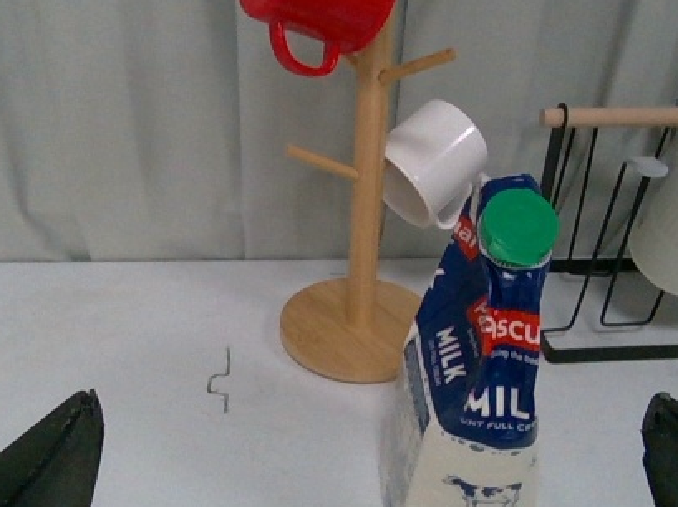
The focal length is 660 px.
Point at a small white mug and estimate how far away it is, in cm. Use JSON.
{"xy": [435, 149], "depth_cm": 44.7}
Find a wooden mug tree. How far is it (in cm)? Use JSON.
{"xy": [345, 323], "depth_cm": 51.7}
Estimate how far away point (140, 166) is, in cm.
54.2
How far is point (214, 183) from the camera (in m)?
0.558
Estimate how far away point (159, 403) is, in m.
0.464
